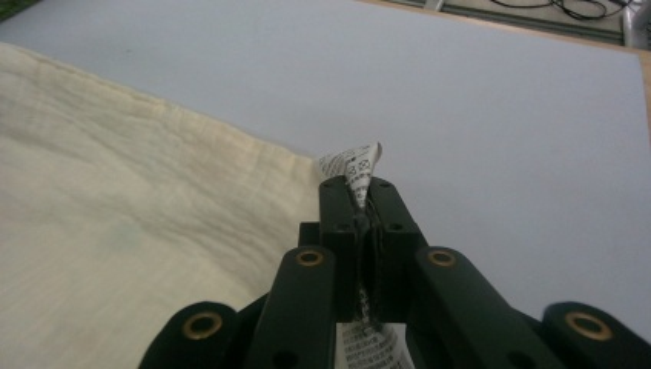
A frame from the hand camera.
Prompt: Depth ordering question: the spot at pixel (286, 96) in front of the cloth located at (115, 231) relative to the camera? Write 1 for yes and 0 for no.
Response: 0

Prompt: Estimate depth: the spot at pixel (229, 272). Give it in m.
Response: 0.162

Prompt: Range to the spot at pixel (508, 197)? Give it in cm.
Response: 17.7

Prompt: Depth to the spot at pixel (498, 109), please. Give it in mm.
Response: 212

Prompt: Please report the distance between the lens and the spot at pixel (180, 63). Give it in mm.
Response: 253

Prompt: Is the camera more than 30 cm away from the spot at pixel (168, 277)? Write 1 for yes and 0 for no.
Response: 0

